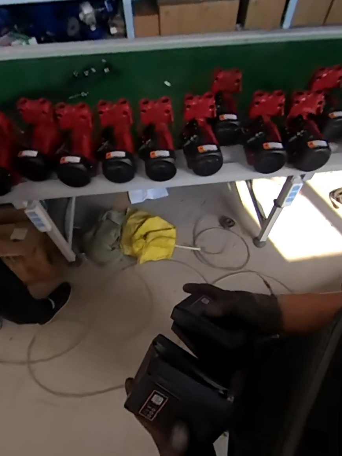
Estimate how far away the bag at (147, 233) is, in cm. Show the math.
Opposite edges: (120, 236), (176, 236)
True size ≈ 35.1 cm
Apparent size = 176 - 120 = 56 px
Focal length ≈ 280 px
Depth = focal length × true size / apparent size = 280 × 35.1 / 56 = 175.5 cm
